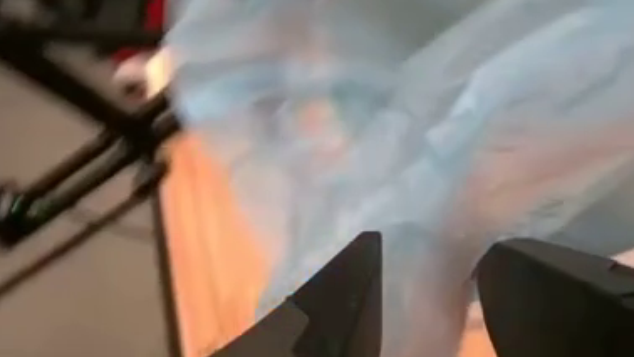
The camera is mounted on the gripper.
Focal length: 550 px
Q1. What is the distance between the camera and the point at (143, 274)? Use millimeters.
A1. 675 mm.

Q2. How much distance separates the camera from the point at (114, 201)? Use millimeters.
A2. 759 mm.

Q3. how much further is the point at (237, 300) than the point at (591, 334) from the cam
Use millimeters.
A3. 507 mm.

